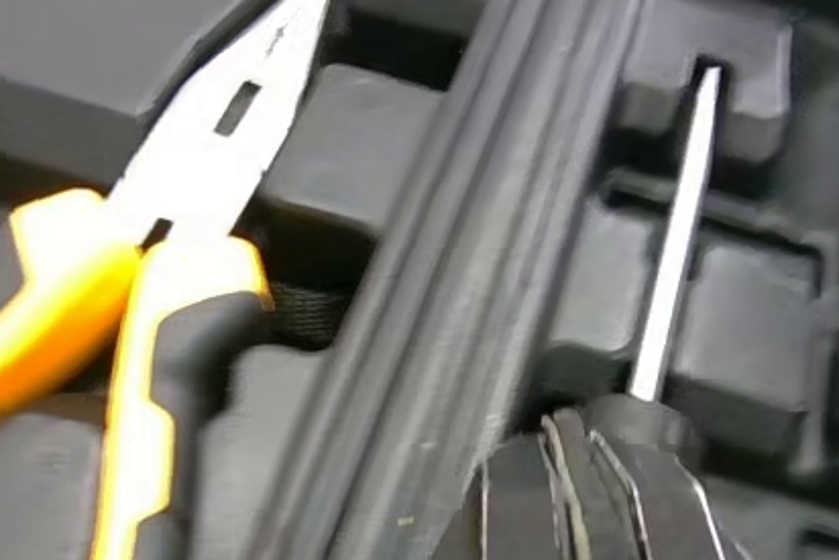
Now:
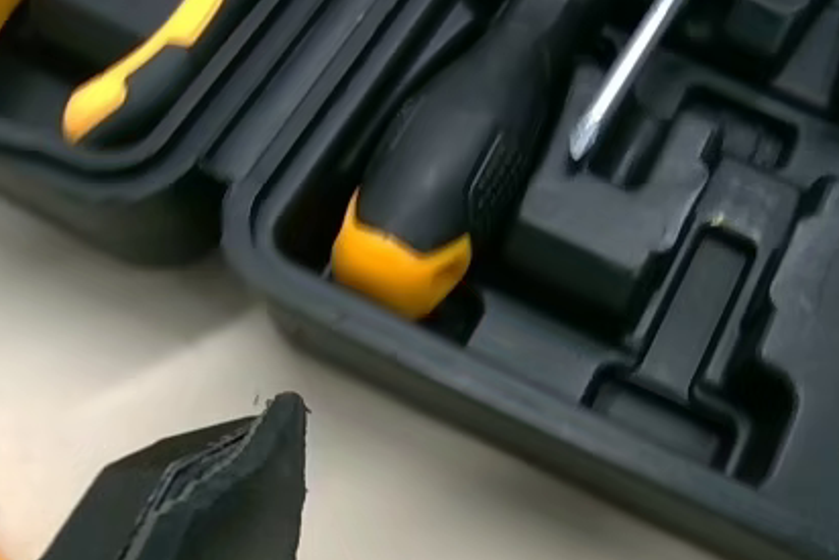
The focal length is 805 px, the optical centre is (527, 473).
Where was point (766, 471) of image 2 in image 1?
out of view
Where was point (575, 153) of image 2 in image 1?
out of view
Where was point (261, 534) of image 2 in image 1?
on the gripper
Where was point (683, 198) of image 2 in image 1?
out of view
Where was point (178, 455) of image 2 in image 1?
on the gripper
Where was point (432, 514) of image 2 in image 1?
out of view
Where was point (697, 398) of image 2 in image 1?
out of view
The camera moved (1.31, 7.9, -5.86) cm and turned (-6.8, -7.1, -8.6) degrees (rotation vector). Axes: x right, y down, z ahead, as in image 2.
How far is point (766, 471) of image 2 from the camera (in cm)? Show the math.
Same point in image 1: out of view, so can't triangulate
Depth by eye ≈ 13.6 cm
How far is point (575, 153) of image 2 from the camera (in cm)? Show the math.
Same point in image 1: out of view, so can't triangulate
Depth by eye ≈ 14.9 cm
